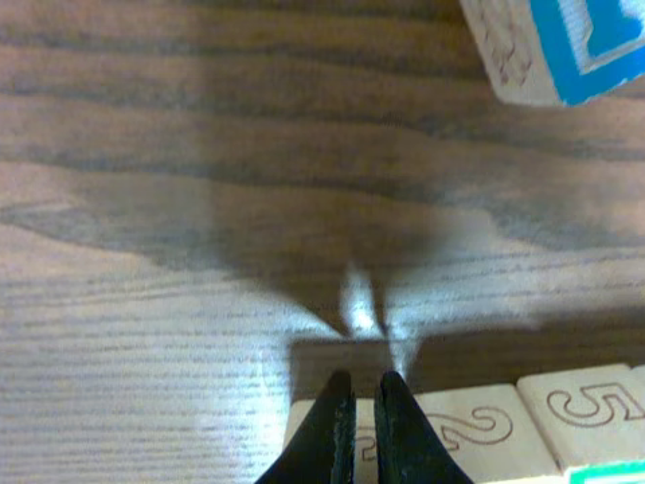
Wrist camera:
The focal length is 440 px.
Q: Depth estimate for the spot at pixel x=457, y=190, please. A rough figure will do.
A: 10 cm.
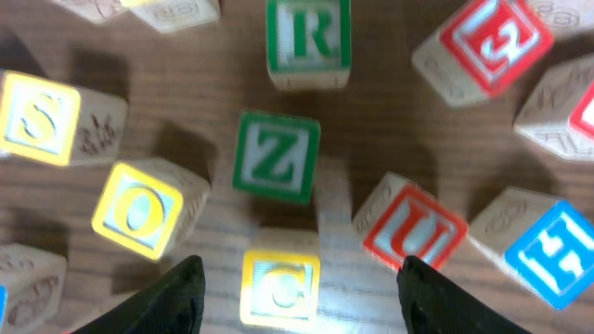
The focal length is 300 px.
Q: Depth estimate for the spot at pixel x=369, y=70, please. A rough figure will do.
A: 14 cm.
